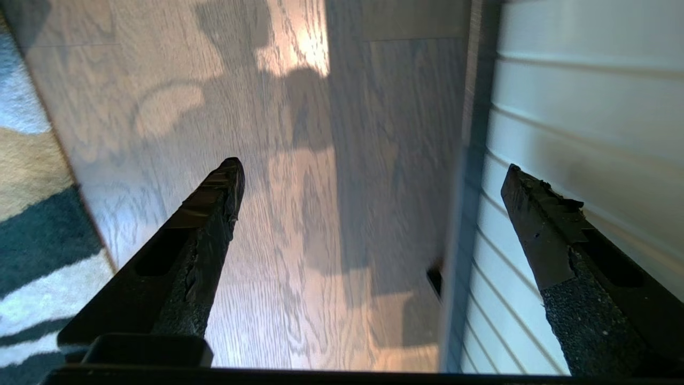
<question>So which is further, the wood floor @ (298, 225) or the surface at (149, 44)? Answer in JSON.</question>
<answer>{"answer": "wood floor @ (298, 225)"}</answer>
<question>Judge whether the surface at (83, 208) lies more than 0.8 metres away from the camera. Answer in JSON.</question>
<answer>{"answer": false}</answer>
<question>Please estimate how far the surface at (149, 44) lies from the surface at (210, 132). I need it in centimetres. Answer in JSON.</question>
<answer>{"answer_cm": 10.8}</answer>
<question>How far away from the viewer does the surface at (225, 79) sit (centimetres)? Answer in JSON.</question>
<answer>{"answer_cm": 38.4}</answer>
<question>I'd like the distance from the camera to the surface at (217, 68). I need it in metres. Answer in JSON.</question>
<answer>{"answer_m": 0.379}</answer>
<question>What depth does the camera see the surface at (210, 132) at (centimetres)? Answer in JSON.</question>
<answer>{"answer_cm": 40.4}</answer>
